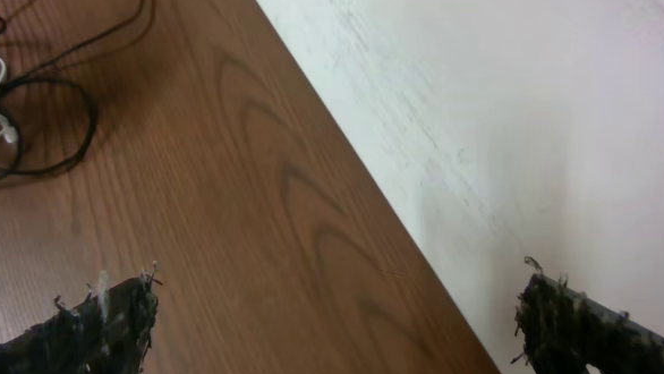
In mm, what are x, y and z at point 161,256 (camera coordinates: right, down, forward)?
(-190, 78, 408)

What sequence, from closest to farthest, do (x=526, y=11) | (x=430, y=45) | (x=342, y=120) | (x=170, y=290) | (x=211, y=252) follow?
(x=526, y=11)
(x=430, y=45)
(x=170, y=290)
(x=211, y=252)
(x=342, y=120)

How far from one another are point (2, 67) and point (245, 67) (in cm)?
29.4

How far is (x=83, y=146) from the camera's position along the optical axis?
432 mm

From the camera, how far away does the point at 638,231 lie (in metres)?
0.26

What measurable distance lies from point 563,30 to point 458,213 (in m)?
0.21

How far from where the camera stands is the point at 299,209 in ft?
1.56

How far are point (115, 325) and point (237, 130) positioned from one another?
0.44 meters

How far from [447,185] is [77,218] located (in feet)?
1.33

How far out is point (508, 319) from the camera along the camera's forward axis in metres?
0.41

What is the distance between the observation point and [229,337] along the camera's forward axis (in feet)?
1.30

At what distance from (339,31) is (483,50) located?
0.667 feet

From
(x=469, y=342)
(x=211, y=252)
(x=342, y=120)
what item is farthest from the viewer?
(x=342, y=120)

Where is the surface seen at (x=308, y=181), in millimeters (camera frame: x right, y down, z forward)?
(-31, -7, 492)

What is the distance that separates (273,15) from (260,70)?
0.326 ft

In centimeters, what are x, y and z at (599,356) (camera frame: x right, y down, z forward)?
(5.0, 3.2, 6.9)

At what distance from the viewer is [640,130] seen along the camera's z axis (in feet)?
0.77

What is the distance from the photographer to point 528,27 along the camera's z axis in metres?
0.26

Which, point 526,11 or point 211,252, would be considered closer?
point 526,11

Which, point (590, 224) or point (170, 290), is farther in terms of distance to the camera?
point (170, 290)

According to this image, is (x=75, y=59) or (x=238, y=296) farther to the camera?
(x=75, y=59)

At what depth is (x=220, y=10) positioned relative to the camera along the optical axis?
1.870 feet

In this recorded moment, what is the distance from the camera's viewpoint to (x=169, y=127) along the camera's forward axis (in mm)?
471
